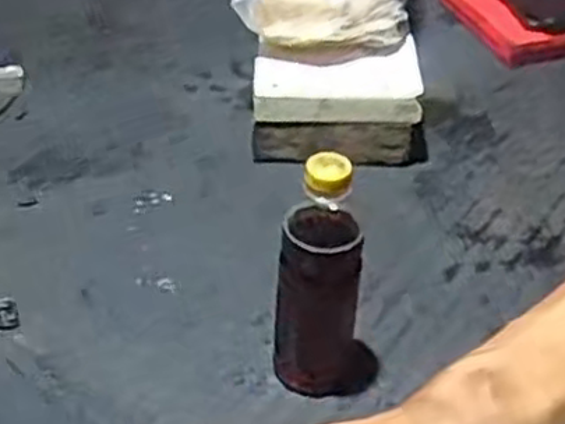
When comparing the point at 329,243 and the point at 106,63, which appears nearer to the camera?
the point at 329,243

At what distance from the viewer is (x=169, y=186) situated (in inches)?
33.31

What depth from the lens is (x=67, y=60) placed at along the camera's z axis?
1003mm

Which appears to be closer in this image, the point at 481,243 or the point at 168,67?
the point at 481,243

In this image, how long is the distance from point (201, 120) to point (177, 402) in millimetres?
356

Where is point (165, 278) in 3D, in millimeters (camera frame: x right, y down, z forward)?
(-99, 56, 742)

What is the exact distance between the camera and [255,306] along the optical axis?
2.365 feet

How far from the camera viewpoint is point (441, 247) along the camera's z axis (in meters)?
0.784

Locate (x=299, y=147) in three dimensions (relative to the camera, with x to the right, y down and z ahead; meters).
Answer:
(0.015, -0.061, 0.840)

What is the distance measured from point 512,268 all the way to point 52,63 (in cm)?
56.2

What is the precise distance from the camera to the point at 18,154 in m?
0.876

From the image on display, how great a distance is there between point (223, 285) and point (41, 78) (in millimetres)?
387

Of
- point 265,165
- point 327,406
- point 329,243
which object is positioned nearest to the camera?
point 329,243

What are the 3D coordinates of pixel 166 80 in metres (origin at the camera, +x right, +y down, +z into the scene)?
(-0.127, -0.145, 0.959)

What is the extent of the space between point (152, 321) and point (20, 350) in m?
0.109

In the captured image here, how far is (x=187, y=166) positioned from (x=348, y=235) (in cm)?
32.7

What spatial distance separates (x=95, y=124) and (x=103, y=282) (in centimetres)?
22.8

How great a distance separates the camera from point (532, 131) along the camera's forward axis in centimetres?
91.8

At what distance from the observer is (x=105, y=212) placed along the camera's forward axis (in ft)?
2.652

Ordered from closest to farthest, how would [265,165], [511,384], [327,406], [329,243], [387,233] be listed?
[511,384], [329,243], [327,406], [387,233], [265,165]

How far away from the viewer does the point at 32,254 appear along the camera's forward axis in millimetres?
759

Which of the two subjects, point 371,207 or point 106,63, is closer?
point 371,207

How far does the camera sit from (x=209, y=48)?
99.8 cm
